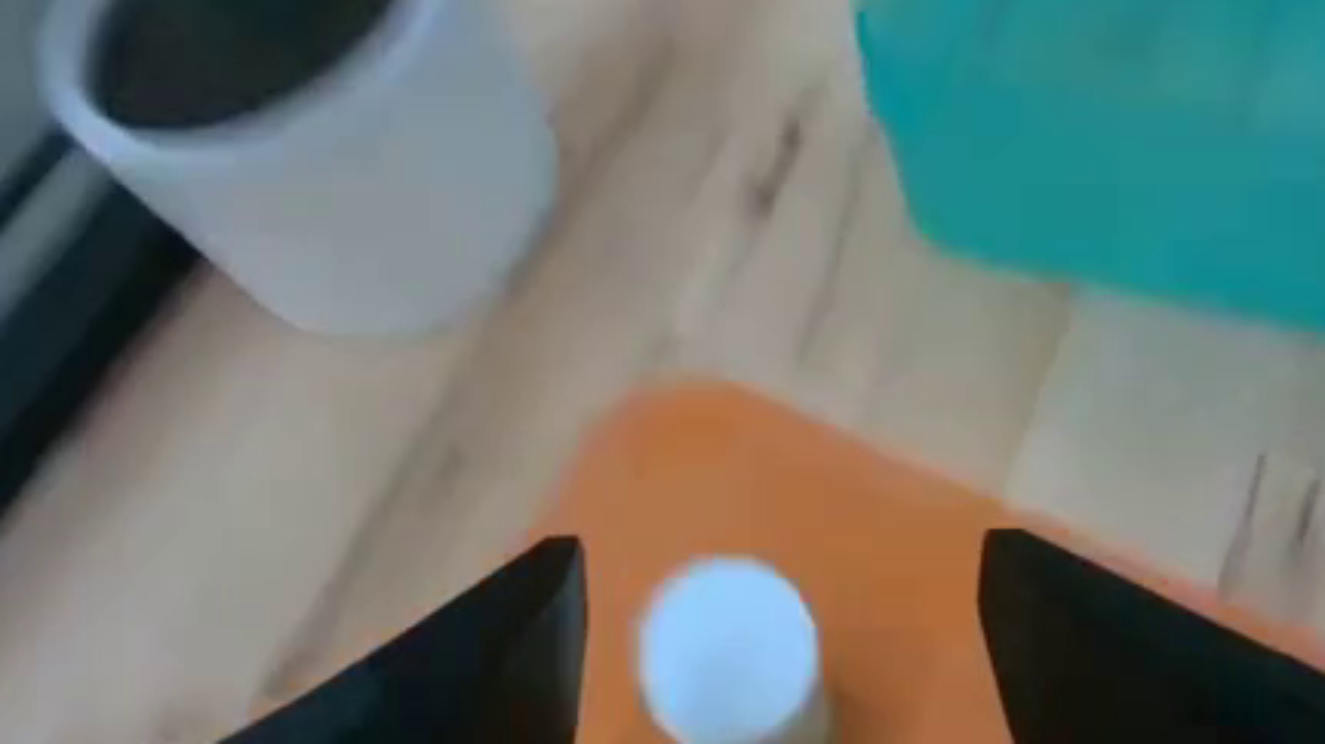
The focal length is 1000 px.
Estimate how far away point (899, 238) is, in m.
0.240
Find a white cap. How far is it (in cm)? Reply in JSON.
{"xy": [727, 644], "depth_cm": 14.2}
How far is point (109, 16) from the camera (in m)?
0.220
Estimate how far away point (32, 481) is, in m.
0.263
